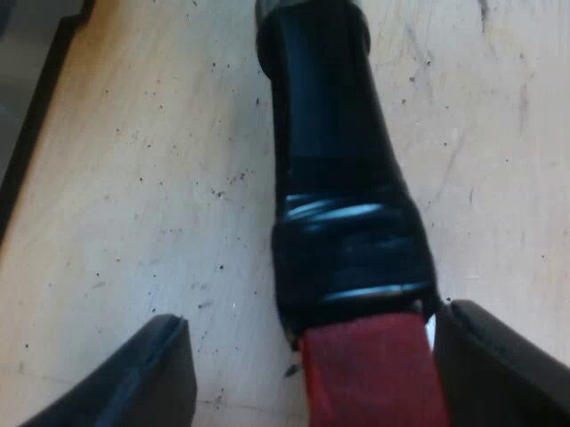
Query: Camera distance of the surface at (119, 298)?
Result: around 25.1 cm
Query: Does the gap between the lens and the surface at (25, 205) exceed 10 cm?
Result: yes
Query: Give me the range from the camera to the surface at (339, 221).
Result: around 9.9 cm
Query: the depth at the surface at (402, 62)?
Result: around 27.6 cm
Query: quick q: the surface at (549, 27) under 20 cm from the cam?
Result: no
